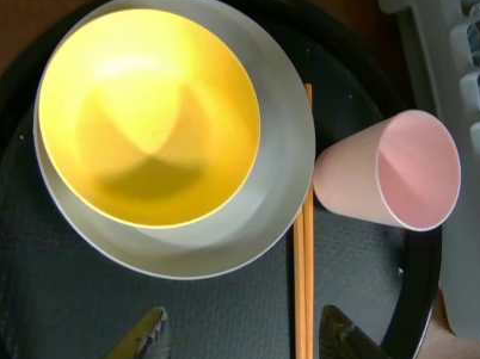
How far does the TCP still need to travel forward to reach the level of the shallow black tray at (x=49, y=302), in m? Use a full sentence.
The remaining forward travel before the fingers are even with the shallow black tray at (x=49, y=302) is 0.106 metres.
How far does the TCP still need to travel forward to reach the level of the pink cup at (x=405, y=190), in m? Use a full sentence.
The remaining forward travel before the fingers are even with the pink cup at (x=405, y=190) is 0.184 metres.
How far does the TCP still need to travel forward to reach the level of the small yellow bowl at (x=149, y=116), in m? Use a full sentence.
The remaining forward travel before the fingers are even with the small yellow bowl at (x=149, y=116) is 0.183 metres.
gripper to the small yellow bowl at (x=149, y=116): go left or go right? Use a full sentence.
Aligning the TCP with the small yellow bowl at (x=149, y=116) requires a shift to the left.
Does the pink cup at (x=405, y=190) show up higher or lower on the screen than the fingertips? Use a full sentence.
The pink cup at (x=405, y=190) is higher in the photo.
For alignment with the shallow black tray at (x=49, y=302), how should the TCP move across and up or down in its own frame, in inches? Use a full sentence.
The sideways and vertical offset from the gripper's axis to the shallow black tray at (x=49, y=302) is 4.6 inches left and 3.5 inches down.
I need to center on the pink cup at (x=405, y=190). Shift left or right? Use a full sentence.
To reach the pink cup at (x=405, y=190), the hand has to go right.
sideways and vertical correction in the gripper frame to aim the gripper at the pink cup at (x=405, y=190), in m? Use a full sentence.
Aligning the claw with the pink cup at (x=405, y=190) in the gripper's own frame takes 0.116 metres right and 0.052 metres down.
